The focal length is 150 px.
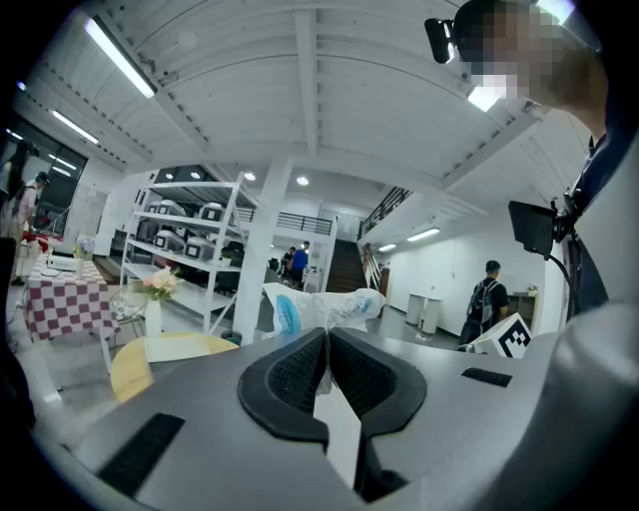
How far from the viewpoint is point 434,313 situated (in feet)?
8.490

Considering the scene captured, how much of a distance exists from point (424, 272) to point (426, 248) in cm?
72.8

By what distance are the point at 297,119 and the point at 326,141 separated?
49.1 centimetres

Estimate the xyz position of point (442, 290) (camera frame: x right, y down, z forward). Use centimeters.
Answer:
(275.4, 84.6, 293.6)

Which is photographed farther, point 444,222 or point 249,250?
point 444,222

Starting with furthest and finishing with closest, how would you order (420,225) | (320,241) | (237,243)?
1. (320,241)
2. (420,225)
3. (237,243)

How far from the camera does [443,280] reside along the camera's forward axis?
298.0 cm

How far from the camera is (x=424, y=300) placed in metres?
3.215

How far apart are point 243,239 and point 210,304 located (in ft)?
2.653

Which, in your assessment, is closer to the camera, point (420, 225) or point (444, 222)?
point (444, 222)

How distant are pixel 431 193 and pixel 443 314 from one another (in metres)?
2.609

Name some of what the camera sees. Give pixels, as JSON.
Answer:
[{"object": "ceiling", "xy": [300, 100]}]

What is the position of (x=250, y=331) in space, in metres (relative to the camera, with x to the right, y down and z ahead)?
(-0.914, 0.959, 1.645)

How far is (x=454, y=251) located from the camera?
9.244 feet

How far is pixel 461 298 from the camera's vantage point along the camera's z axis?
2.367m

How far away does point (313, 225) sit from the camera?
7743 mm

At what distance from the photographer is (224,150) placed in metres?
1.916

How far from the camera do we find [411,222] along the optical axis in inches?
142.04
